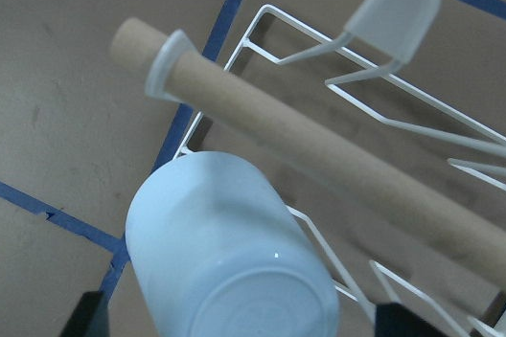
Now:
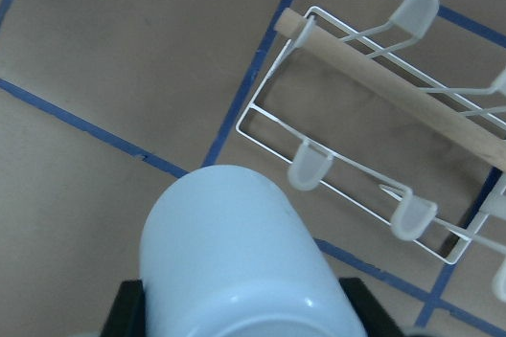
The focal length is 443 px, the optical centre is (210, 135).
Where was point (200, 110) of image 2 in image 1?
[122, 149]
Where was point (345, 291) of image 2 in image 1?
on the gripper
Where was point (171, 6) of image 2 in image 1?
[78, 5]
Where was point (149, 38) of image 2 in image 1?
[51, 52]
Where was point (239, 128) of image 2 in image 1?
hidden
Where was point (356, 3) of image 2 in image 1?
out of view
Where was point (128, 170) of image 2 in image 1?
[28, 234]
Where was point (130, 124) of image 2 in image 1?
[29, 171]
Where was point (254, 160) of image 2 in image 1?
hidden
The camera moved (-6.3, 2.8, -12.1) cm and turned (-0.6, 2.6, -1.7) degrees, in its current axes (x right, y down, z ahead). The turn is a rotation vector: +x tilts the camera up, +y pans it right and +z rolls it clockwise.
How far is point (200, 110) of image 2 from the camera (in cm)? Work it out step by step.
Same point in image 1: (122, 149)
Lens distortion: small
With the camera's turn undone = (122, 149) rotated by (0.6, -2.6, 1.7) degrees = (101, 142)
Disparity in x = 101 − 200 = -99 px
Pixels from centre = 101 − 210 = -109 px
Depth = (focal length × move right − pixels from centre × move ahead) ÷ disparity = (443 × (-6.3) − (-109) × (-12.1)) ÷ (-99) = (-2790.9 − 1318.9) ÷ (-99) = -4109.8 ÷ (-99) = 41.5 cm
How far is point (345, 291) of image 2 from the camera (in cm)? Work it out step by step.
Same point in image 1: it moves with the camera, so can't triangulate
Estimated depth ≈ 14.3 cm
